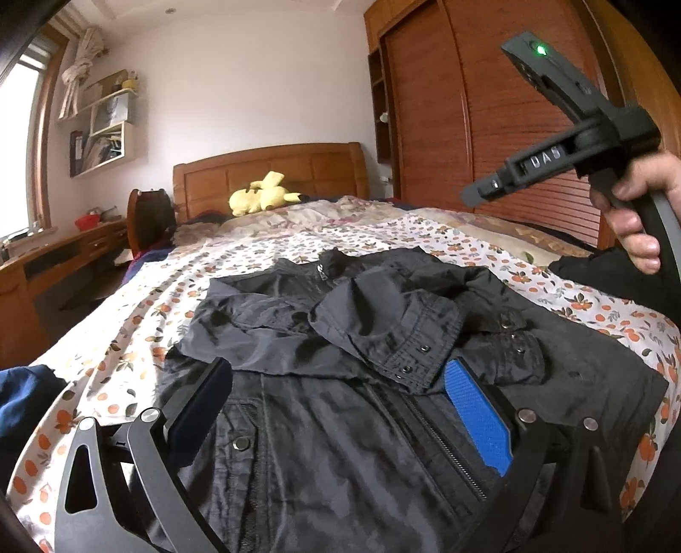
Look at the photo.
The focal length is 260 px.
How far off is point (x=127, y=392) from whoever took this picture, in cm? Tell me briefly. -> The range from the camera to point (x=127, y=392) is 24.2 cm.
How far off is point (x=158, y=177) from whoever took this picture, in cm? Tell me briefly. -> The range from the camera to point (x=158, y=177) is 155.4 cm.
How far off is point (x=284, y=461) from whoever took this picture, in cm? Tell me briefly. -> The range from the camera to point (x=284, y=461) is 17.0 cm.
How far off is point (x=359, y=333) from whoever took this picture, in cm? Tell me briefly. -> The range from the camera to point (x=359, y=333) is 28.6 cm.
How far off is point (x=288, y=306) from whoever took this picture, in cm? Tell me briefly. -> The range from the camera to point (x=288, y=306) is 40.7 cm.
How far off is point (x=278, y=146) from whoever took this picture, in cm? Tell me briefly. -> The range from the camera to point (x=278, y=146) is 175.7 cm.
